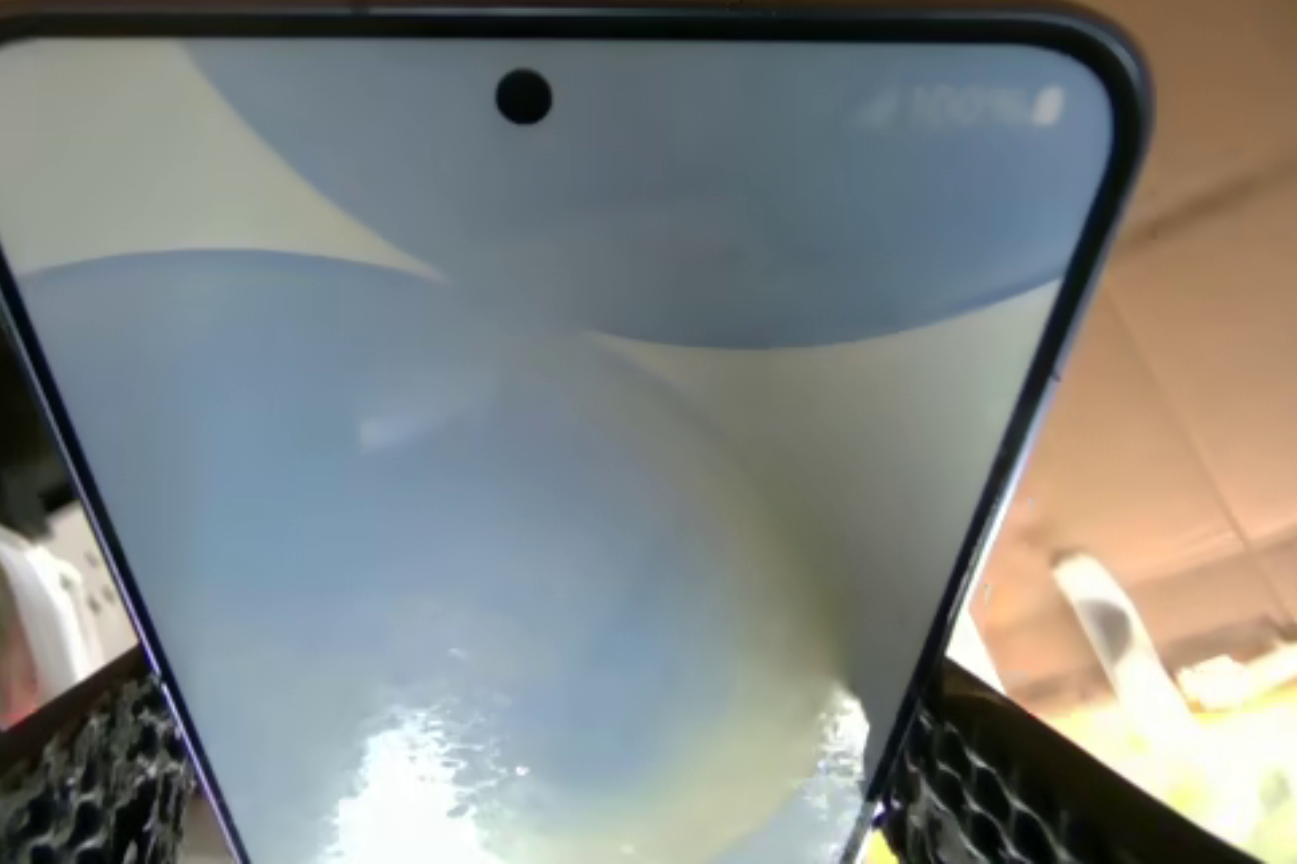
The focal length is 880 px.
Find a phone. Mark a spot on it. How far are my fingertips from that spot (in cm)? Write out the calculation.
Where the fingertips would meet: pixel (547, 690), depth ≈ 9.5 cm
Phone: pixel (544, 286), depth ≈ 6.2 cm
Ahead = object depth - fingertip depth = 6.2 - 9.5 = -3.3 cm
Right of the fingertips ≈ 0.0 cm
Down from the fingertips ≈ -4.0 cm
Distance = sqrt(ahead^2 + right^2 + down^2) = sqrt((-3.3)^2 + 0.0^2 + (-4.0)^2) = 5.2 cm
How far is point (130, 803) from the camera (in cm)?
7.9
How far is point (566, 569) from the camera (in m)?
0.075
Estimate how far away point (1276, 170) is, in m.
0.717
